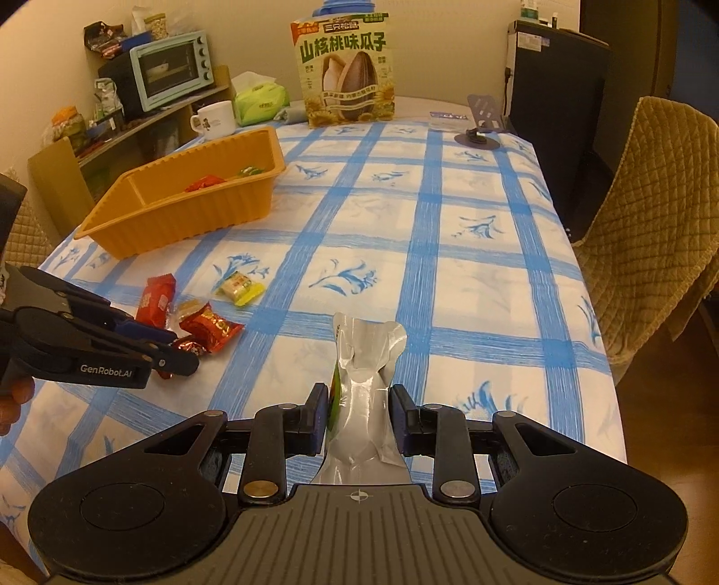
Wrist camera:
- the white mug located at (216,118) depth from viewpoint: 61.8cm.
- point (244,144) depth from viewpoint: 45.5cm.
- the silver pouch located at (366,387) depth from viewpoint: 13.2cm.
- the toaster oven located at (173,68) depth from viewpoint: 98.5cm.
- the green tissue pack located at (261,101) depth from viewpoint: 69.2cm.
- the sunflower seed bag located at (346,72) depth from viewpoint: 54.9cm.
